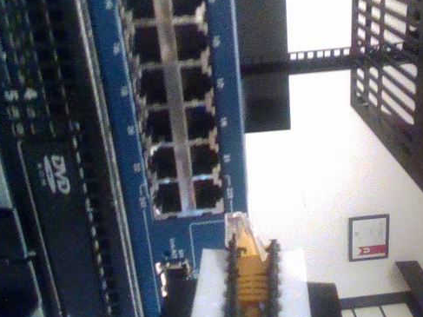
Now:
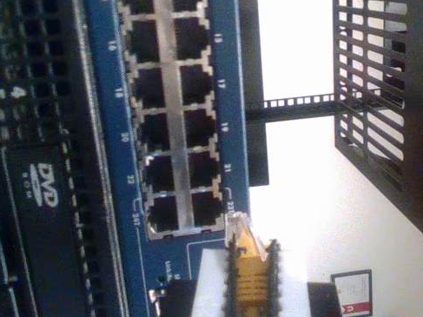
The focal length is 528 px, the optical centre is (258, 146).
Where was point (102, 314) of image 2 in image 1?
[112, 285]
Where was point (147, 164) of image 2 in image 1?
[151, 154]
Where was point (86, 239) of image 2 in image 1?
[96, 221]
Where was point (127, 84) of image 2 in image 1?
[131, 83]
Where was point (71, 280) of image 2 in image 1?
[84, 256]
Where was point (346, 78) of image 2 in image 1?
[364, 39]
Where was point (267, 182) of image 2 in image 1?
[288, 126]
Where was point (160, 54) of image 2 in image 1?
[161, 56]
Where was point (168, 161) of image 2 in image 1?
[171, 151]
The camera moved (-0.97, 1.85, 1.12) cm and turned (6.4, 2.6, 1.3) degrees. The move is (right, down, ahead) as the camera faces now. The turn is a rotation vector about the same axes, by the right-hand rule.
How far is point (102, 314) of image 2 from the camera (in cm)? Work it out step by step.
Match in image 1: (112, 285)
Lens distortion: small
Corrected for the turn = (112, 285) rotated by (-6.4, -2.6, -1.3) degrees = (84, 357)
Disparity in y = 357 - 314 = 43 px
Pixels from centre = 357 - 146 = 211 px
Depth = (focal length × move down - pixels from centre × move ahead) / disparity = (528 × 1.85 - 211 × 1.12) / 43 = (976.8 - 236.32) / 43 = 740.48 / 43 = 17.2 cm
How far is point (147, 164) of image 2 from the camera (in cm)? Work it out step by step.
Match in image 1: (151, 154)
Lens distortion: small
Corrected for the turn = (151, 154) rotated by (-6.4, -2.6, -1.3) degrees = (126, 216)
Disparity in y = 216 - 164 = 52 px
Pixels from centre = 216 - 146 = 70 px
Depth = (focal length × move down - pixels from centre × move ahead) / disparity = (528 × 1.85 - 70 × 1.12) / 52 = (976.8 - 78.4) / 52 = 898.4 / 52 = 17.3 cm
